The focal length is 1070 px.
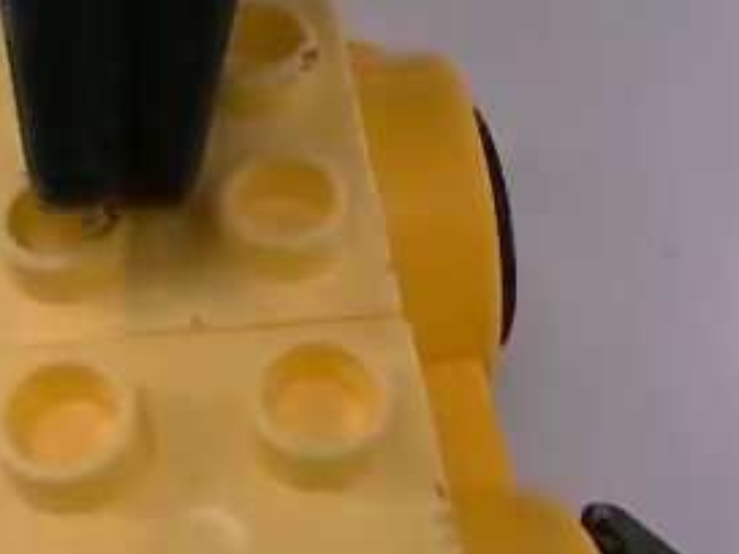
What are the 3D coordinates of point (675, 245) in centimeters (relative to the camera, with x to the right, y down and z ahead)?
(3.5, -0.4, 13.2)

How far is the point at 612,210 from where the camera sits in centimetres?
13.4

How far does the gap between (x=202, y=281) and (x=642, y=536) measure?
0.129 feet

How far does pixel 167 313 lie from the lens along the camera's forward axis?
73mm

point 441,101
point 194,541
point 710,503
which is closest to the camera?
point 194,541

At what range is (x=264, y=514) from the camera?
0.066 m

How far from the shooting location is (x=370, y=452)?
2.68 inches

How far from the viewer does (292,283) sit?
7.5 cm

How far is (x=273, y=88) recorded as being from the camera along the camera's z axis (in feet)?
0.276

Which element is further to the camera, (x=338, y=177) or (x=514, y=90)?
(x=514, y=90)

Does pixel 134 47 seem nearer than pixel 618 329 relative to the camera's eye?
Yes

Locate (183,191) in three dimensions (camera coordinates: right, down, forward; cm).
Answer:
(-1.3, -0.6, 7.5)

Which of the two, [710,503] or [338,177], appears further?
[710,503]

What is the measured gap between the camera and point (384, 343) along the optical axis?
0.073 metres

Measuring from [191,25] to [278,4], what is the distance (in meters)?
0.024

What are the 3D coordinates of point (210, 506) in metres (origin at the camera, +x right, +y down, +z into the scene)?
(-0.010, 0.014, 0.066)

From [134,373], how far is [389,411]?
0.055ft

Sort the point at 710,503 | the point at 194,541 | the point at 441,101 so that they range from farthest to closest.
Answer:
the point at 710,503 → the point at 441,101 → the point at 194,541

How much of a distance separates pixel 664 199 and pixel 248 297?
0.249ft

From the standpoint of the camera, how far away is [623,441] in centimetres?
11.7

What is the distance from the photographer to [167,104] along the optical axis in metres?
0.070

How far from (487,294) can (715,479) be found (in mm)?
40

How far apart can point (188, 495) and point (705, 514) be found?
0.216ft
